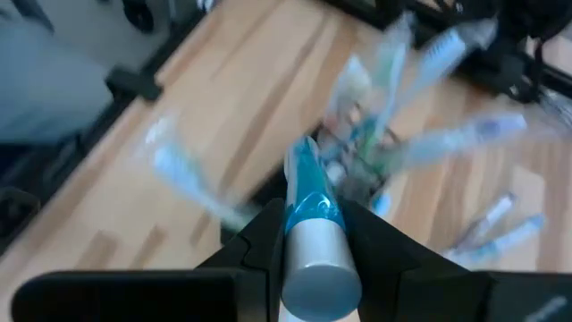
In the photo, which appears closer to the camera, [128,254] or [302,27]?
[128,254]

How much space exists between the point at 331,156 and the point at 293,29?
0.215 metres

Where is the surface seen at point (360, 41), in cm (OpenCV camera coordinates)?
(10.6, -17.0, 41.0)

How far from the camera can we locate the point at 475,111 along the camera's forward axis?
401mm

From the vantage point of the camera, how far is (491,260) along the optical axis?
1.076ft

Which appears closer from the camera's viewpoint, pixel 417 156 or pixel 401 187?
pixel 417 156

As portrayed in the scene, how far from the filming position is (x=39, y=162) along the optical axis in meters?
0.261

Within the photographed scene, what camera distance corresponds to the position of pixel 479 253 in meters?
0.327

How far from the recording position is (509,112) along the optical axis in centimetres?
41.2

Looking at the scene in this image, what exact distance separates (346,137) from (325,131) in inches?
0.72

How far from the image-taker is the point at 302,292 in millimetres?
78

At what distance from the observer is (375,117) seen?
215 millimetres

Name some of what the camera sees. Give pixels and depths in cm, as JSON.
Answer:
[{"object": "white cap", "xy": [320, 268], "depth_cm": 7.6}]

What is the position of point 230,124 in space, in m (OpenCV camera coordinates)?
(-0.064, -0.042, 0.332)

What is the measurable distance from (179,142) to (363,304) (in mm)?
278

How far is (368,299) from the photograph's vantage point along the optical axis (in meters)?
0.076

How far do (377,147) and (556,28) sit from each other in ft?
0.960

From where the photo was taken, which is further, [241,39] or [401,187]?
[241,39]
